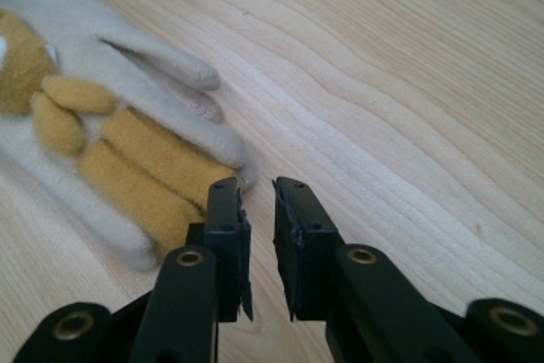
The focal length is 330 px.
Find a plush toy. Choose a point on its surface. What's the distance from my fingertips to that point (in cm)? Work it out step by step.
Where the fingertips would meet: pixel (255, 200), depth: about 11.2 cm
Plush toy: pixel (52, 86), depth: about 13.9 cm
Forward = object depth - fingertip depth = 13.9 - 11.2 = 2.7 cm
Right of the fingertips: about -8.4 cm
Down from the fingertips: about -4.7 cm
Total distance = sqrt(forward^2 + right^2 + down^2) = sqrt(2.7^2 + (-8.4)^2 + (-4.7)^2) = 10.0 cm
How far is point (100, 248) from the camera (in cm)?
16.0
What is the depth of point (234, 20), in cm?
19.4
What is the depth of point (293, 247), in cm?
7.8
